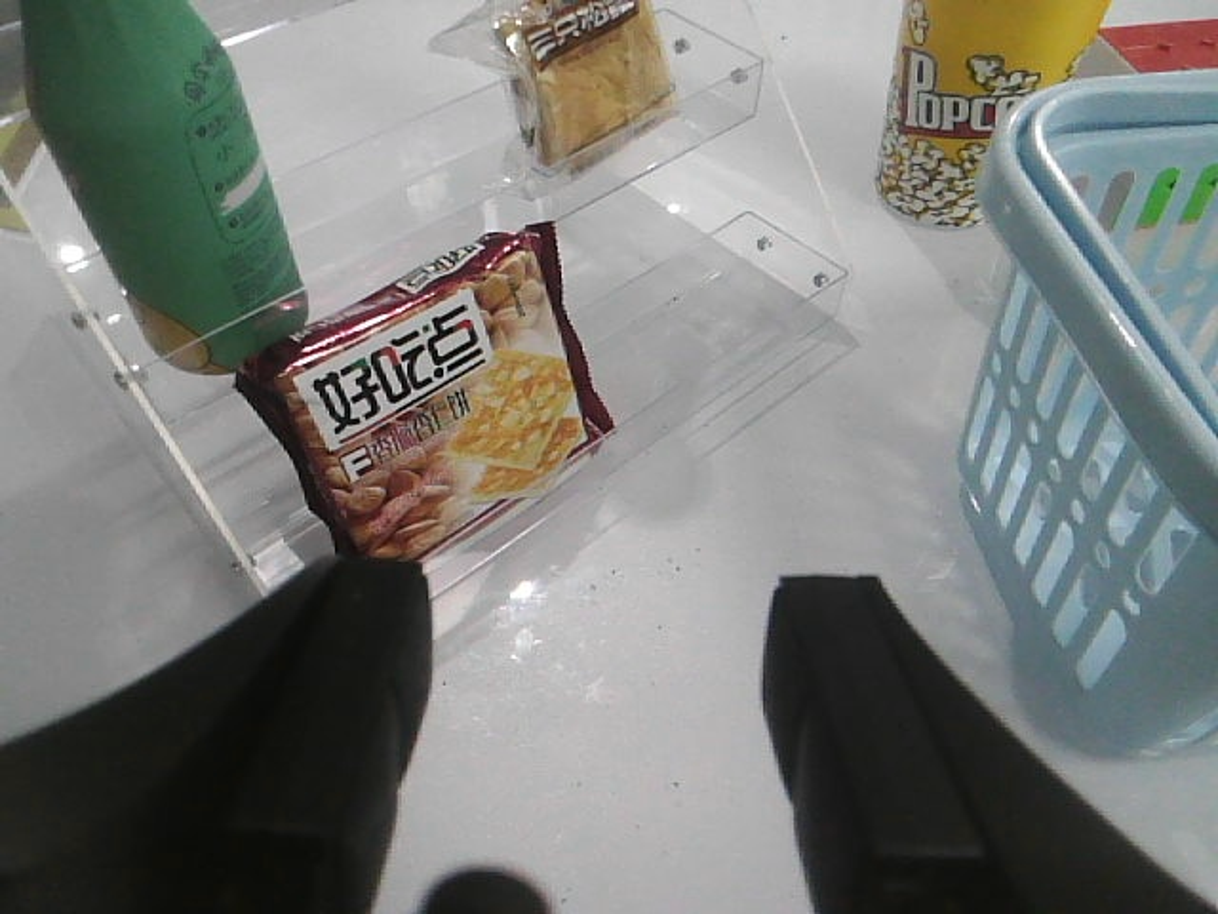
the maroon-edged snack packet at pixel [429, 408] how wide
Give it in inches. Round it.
About 5 in.
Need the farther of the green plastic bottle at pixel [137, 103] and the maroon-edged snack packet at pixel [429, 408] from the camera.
The maroon-edged snack packet.
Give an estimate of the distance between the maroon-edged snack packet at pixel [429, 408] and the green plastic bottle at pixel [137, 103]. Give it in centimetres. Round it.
Around 15 cm, point to point.
